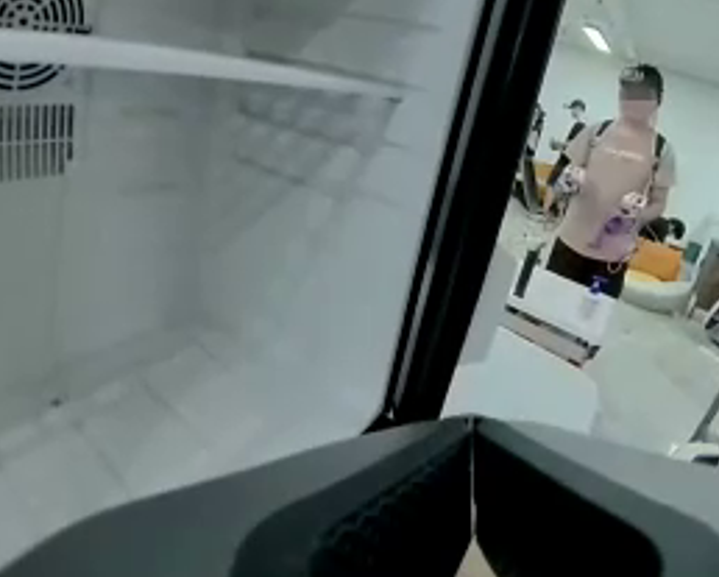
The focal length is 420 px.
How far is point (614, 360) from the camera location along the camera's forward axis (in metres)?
2.424

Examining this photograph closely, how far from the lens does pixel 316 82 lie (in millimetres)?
193

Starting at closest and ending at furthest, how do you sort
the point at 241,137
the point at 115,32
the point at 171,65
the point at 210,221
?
the point at 171,65, the point at 115,32, the point at 241,137, the point at 210,221

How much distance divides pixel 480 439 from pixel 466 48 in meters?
0.228

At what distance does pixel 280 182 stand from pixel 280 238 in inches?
1.84

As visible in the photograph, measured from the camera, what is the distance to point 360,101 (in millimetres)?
276

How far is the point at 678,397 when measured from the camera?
6.896 feet

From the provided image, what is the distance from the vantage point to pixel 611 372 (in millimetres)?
2315

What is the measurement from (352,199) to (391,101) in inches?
3.03

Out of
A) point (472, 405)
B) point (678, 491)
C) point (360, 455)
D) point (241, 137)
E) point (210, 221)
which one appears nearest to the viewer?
point (678, 491)

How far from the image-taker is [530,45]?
0.742 ft

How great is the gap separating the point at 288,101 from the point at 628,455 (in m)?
0.316

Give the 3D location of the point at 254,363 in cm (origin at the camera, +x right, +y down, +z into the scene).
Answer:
(-9.3, 6.7, 38.7)

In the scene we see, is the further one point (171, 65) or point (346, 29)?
point (346, 29)

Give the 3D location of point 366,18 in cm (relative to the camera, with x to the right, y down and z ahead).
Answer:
(-0.3, -18.3, 25.3)

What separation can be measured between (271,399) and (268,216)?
5.89 inches

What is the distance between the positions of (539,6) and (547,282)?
1277mm

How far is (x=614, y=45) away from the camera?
10.977ft

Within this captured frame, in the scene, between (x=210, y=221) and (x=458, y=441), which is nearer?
(x=458, y=441)

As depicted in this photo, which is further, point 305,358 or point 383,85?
point 305,358

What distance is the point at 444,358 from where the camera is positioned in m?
0.347

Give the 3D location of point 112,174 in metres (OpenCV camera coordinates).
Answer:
(-0.189, -0.079, 0.303)

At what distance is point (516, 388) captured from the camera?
512 mm
